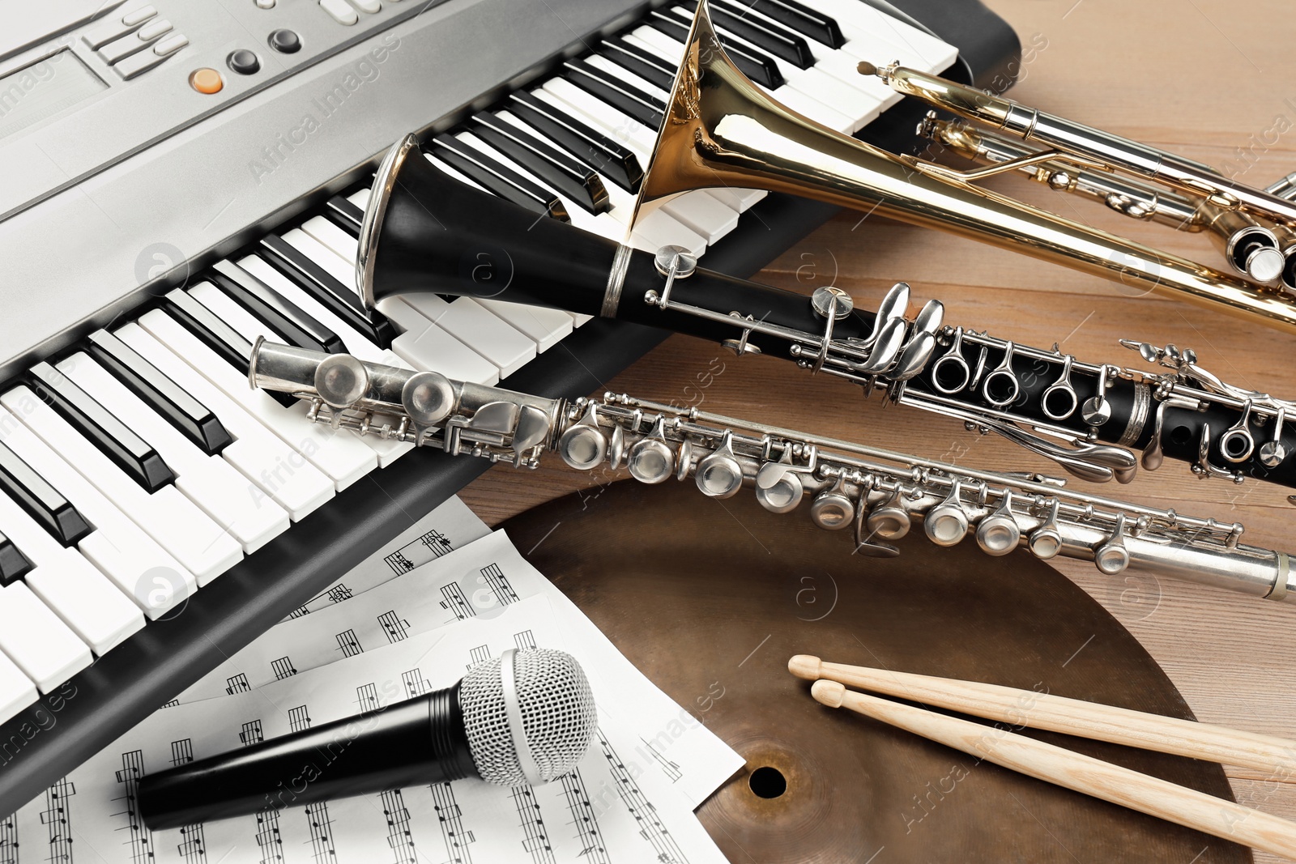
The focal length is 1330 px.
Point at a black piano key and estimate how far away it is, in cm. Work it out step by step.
Location: (101, 427)
Opposite edges: (31, 368), (166, 483)
Size in pixels = sqrt((166 - 31)**2 + (483 - 368)**2) = 177 px
Actual size ~ 6.8 cm
Depth = focal length * actual size / size in pixels = 1330 * 6.8 / 177 = 51.1 cm
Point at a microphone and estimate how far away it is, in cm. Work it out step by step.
Location: (398, 745)
Opposite edges: (142, 807), (593, 699)
Size in pixels = sqrt((593 - 142)**2 + (807 - 699)**2) = 464 px
Actual size ~ 17.8 cm
Depth = focal length * actual size / size in pixels = 1330 * 17.8 / 464 = 51.0 cm
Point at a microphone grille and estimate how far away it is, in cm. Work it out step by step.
Location: (539, 715)
Opposite edges: (473, 754), (583, 676)
Size in pixels = sqrt((583 - 473)**2 + (754 - 676)**2) = 135 px
Actual size ~ 5.1 cm
Depth = focal length * actual size / size in pixels = 1330 * 5.1 / 135 = 50.2 cm
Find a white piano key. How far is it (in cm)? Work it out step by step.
Location: (473, 332)
Opposite edges: (315, 218), (546, 347)
Size in pixels = sqrt((546 - 315)**2 + (347 - 218)**2) = 265 px
Actual size ~ 11.3 cm
Depth = focal length * actual size / size in pixels = 1330 * 11.3 / 265 = 56.7 cm
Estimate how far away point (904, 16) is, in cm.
68.7
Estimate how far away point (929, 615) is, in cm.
57.3
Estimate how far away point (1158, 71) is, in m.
0.815
